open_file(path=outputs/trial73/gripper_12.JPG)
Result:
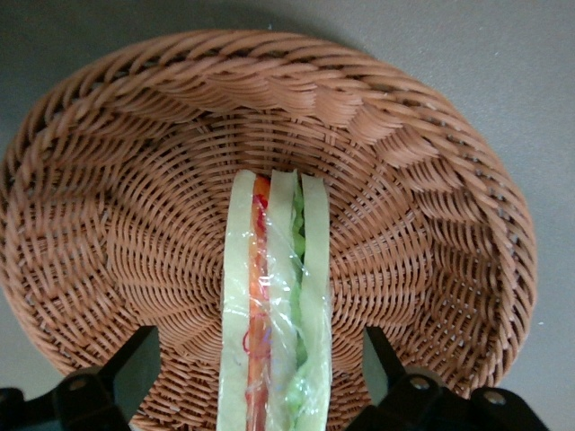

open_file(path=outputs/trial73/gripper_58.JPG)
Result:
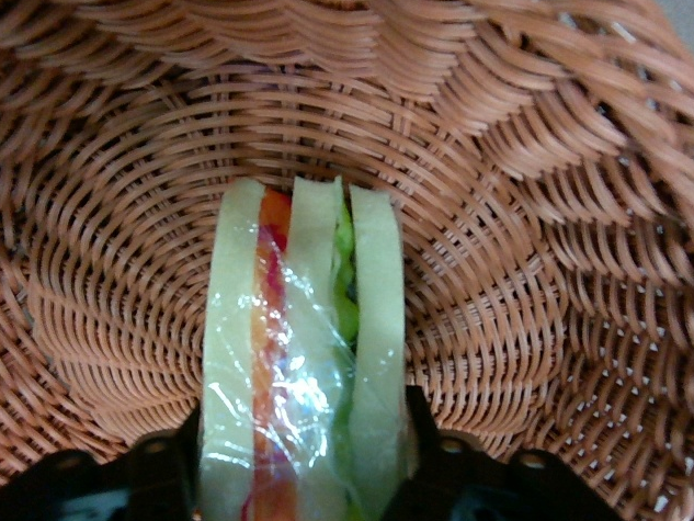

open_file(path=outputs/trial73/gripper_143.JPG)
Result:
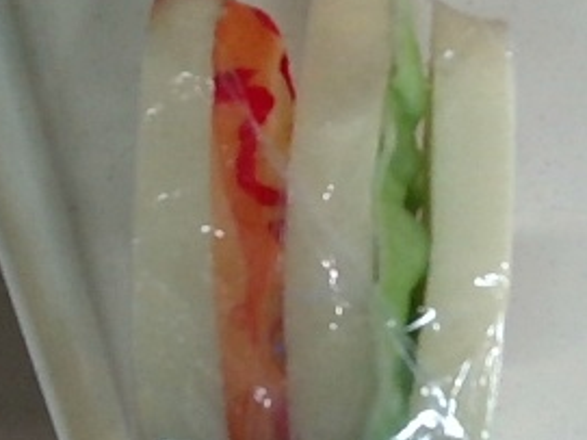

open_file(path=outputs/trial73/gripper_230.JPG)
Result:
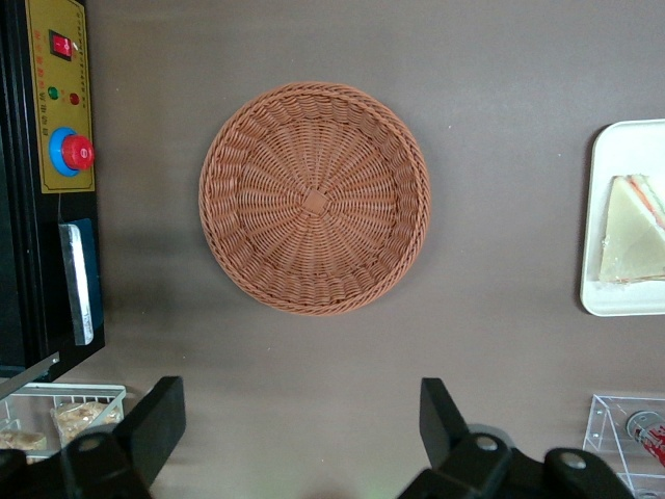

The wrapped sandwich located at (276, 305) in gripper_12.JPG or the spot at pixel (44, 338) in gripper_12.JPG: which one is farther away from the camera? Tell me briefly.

The spot at pixel (44, 338) in gripper_12.JPG is farther.

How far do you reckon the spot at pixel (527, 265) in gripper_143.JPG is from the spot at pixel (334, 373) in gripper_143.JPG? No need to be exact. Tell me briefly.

Roughly 8 centimeters in a straight line.

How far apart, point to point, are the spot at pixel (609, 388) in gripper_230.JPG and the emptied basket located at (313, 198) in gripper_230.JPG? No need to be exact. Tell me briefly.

Around 53 centimeters.

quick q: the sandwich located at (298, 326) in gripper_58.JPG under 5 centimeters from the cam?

nope

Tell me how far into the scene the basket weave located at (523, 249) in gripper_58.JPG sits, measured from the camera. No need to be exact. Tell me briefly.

Approximately 14 centimeters.

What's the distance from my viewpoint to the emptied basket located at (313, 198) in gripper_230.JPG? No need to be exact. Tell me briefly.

That's 55 centimeters.

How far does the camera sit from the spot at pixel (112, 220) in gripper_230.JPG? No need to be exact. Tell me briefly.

Roughly 58 centimeters from the viewpoint.

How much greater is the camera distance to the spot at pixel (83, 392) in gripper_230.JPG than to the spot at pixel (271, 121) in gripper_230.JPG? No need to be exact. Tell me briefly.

12 centimeters.

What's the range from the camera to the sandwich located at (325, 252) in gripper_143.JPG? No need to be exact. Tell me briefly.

Roughly 11 centimeters from the viewpoint.

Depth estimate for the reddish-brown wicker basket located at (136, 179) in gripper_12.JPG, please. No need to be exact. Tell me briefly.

That's 21 centimeters.

